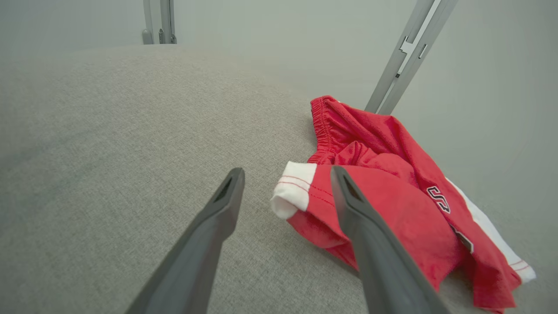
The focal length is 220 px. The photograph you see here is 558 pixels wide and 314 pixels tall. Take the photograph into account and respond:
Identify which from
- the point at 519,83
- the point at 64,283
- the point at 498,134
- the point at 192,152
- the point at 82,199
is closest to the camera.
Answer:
the point at 64,283

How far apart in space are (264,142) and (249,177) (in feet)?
0.205

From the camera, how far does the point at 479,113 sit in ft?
1.714

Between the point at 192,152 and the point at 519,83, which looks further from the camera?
the point at 519,83

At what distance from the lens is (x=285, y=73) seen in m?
0.796

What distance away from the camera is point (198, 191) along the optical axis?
0.641ft

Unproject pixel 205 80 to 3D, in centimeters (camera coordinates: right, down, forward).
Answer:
(-12.7, -13.0, 37.1)

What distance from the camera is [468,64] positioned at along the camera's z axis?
49.8 cm

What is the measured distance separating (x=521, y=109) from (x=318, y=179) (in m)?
0.646

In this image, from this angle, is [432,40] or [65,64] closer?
[65,64]

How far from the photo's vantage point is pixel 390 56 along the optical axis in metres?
0.593

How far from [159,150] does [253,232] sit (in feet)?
0.439

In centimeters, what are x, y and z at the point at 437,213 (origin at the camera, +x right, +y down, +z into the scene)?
(12.4, 4.5, 16.5)

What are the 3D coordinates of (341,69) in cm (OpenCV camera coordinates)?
(20.0, -27.3, 68.1)

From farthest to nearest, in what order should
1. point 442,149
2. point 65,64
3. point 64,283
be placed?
1. point 442,149
2. point 65,64
3. point 64,283

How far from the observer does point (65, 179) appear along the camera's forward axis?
18.6 cm

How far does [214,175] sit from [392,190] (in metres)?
0.157

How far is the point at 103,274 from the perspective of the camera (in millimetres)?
139

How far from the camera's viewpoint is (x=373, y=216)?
0.244 ft

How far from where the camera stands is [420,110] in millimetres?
595

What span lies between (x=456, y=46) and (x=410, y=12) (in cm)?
14.1

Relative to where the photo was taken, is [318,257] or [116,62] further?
[116,62]

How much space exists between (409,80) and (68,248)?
722mm
